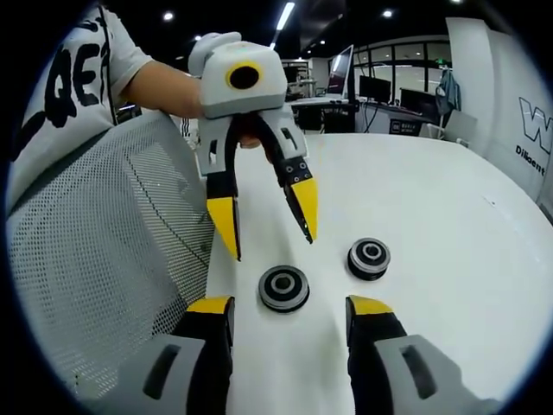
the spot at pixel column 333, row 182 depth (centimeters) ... 30.5
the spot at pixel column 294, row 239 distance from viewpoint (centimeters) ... 20.8
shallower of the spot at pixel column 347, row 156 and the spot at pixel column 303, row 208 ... spot at pixel column 303, row 208
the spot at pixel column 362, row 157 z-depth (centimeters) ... 39.5
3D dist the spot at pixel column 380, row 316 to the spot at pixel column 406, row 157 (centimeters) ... 47.9
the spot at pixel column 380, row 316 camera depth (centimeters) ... 7.0
